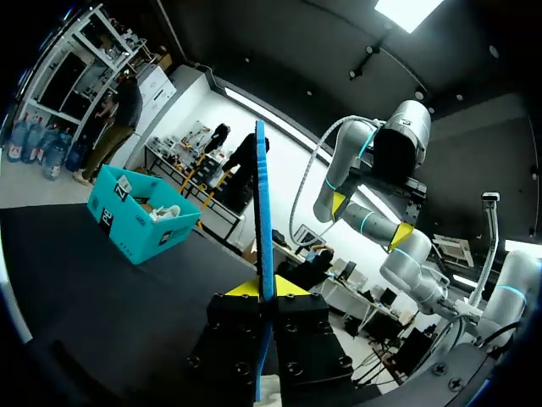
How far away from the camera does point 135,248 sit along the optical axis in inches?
14.67

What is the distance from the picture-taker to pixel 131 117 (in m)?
1.37

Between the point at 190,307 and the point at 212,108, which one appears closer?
the point at 190,307

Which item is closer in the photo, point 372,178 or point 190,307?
point 372,178

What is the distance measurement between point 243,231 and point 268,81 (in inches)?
117.92

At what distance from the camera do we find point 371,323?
3346mm

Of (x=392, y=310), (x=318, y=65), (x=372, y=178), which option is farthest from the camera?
(x=392, y=310)

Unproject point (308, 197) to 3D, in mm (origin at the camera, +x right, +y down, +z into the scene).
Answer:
(749, -190, 3372)

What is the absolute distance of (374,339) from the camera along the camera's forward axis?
2752 mm

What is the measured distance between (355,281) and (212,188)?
345.7cm

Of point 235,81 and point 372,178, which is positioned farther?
point 235,81

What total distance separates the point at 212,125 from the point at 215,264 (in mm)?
3318

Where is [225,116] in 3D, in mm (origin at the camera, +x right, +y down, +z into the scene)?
(-910, -1892, 3292)

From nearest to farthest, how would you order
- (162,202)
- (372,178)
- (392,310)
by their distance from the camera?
(372,178) < (162,202) < (392,310)

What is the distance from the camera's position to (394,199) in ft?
10.17

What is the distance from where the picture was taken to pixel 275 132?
10.971 feet

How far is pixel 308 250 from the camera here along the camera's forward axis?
10.817 ft

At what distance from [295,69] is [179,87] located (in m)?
2.20

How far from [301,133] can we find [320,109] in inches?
26.16

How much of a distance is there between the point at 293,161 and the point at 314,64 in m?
1.88

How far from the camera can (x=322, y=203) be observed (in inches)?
27.19

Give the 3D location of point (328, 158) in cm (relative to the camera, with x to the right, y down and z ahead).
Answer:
(107.7, -91.5, 308.2)

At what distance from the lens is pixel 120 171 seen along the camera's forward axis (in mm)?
451
